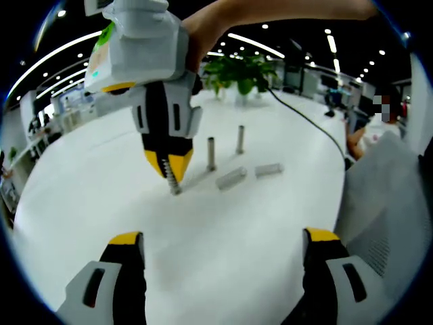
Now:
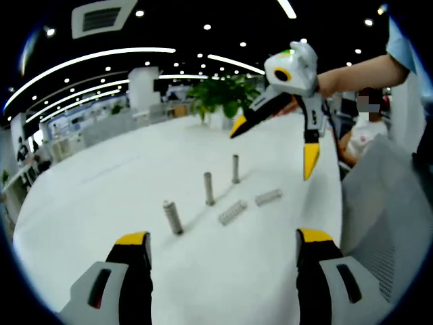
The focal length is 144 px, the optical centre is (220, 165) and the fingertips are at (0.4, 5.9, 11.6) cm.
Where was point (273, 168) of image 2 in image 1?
[278, 145]
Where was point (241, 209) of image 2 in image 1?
[240, 177]
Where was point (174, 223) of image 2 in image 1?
[173, 182]
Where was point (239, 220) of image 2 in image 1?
[236, 187]
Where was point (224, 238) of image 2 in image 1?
[220, 204]
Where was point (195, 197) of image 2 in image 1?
[197, 161]
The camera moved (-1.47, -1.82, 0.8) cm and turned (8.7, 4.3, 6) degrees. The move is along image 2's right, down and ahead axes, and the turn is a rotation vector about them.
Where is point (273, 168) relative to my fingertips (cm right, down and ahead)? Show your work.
In image 1: (278, 145)
Lens distortion: small
With the camera's turn undone = (278, 145) rotated by (-8.7, -4.3, -6) degrees = (264, 162)
Parallax in x = 264 - 273 = -9 px, too small to triangulate
Depth by eye ≈ 33.4 cm
Right of the camera ≈ 12.9 cm
Down from the camera ≈ 0.7 cm
From the fingertips = (right, down, depth) - fingertips = (12.9, 0.7, 33.4) - (0.4, 5.9, 11.6) = (12.5, -5.2, 21.8) cm
Between the fingers? no
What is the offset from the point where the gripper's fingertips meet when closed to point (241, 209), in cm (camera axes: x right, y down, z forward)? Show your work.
In image 1: (240, 177)
Lens distortion: too large to triangulate
Depth by eye ≈ 22.1 cm
Right of the camera ≈ 3.4 cm
Down from the camera ≈ 7.0 cm
From the fingertips = (right, down, depth) - fingertips = (3.4, 7.0, 22.1) - (0.4, 5.9, 11.6) = (3.0, 1.1, 10.5) cm
Between the fingers? no
